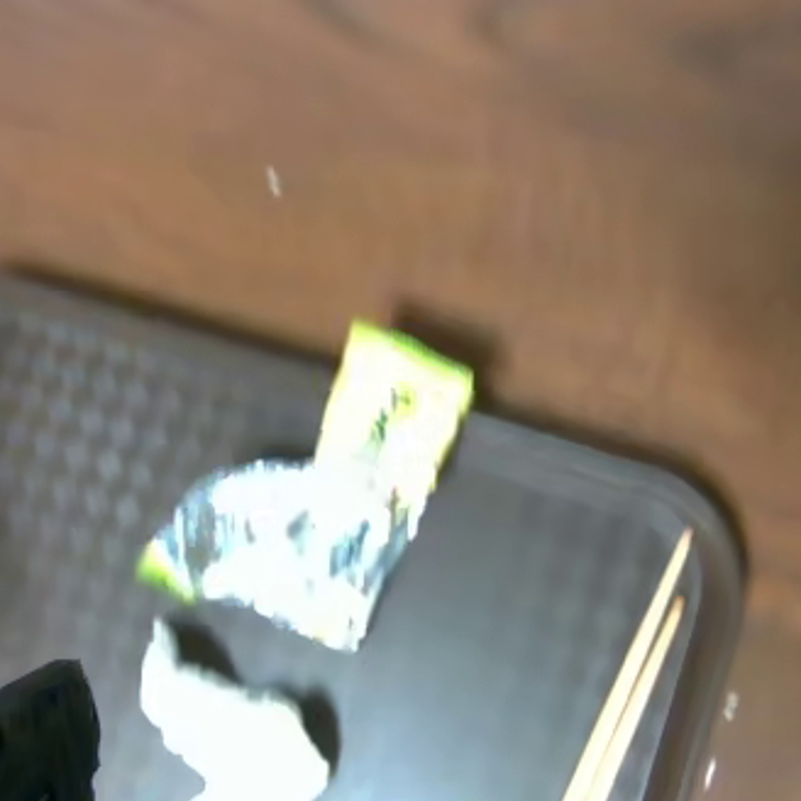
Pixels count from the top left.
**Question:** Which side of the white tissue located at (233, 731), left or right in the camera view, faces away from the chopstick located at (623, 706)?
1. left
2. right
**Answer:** 1.

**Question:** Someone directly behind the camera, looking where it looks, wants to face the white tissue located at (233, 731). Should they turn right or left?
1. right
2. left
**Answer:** 2.

